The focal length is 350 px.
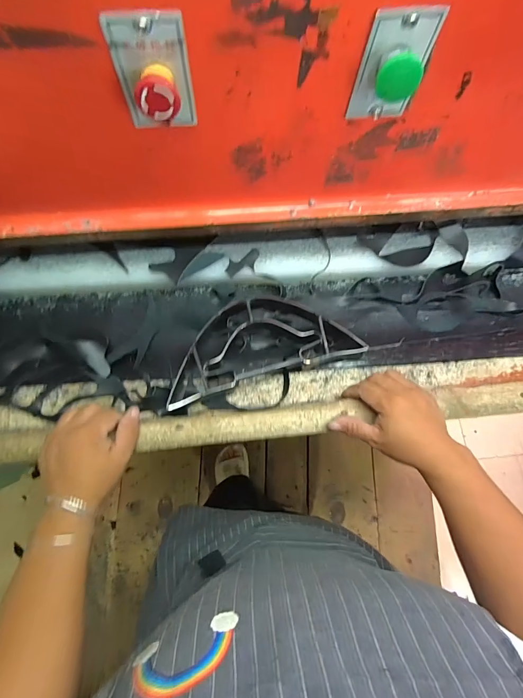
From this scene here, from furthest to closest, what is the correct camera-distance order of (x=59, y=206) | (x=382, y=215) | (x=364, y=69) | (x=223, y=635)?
(x=382, y=215) > (x=59, y=206) > (x=364, y=69) > (x=223, y=635)

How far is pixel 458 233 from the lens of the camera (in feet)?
1.697

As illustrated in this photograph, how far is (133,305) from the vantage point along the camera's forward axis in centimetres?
50.8

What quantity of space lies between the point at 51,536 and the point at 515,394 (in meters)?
0.551

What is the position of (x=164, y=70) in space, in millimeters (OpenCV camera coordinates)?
(-83, -236, 294)

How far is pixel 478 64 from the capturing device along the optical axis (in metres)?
0.321

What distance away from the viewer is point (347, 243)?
520 mm

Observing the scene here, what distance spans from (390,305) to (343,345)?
110 mm

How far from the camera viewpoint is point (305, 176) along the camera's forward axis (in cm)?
42.8

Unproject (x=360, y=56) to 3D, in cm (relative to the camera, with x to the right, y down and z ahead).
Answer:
(8.6, -25.4, 30.1)

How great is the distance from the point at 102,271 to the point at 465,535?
533 millimetres

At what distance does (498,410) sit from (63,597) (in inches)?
20.35

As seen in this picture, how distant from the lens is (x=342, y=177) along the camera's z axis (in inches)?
17.14

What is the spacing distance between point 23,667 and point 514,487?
171.9cm

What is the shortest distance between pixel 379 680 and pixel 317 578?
75 millimetres

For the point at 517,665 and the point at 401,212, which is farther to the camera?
the point at 401,212

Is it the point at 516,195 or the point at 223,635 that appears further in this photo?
the point at 516,195

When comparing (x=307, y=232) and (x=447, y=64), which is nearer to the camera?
(x=447, y=64)

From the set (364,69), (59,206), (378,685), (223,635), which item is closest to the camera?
(378,685)

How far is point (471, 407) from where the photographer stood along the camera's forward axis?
0.433 m

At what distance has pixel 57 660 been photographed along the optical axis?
300mm

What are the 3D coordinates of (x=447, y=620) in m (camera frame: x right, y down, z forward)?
(0.113, 0.165, 0.211)

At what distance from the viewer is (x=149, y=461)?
1.239 m
